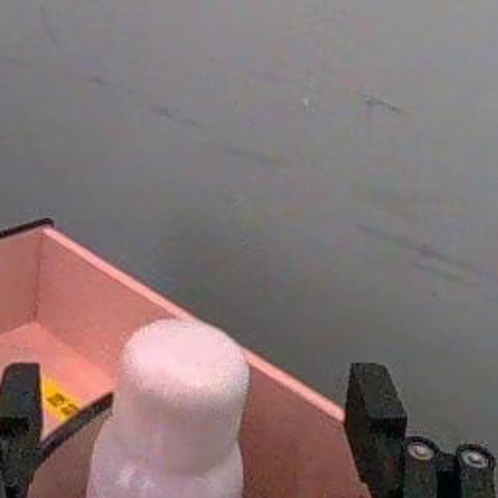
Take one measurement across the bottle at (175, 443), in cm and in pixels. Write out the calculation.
Physical size ≈ 4.0 cm
Edges: (99, 433), (241, 453)
Size in pixels = sqrt((241 - 99)^2 + (453 - 433)^2) = 143 px
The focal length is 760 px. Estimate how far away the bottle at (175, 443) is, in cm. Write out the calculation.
Distance from the camera = focal length * physical size / size in pixels = 760 * 4.0 / 143 = 21.3 cm
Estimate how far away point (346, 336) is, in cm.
38.1
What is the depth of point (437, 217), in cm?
33.6
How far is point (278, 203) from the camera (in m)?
0.391
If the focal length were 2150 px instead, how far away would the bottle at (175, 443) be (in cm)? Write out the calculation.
Distance from the camera = focal length * physical size / size in pixels = 2150 * 4.0 / 143 = 60.1 cm
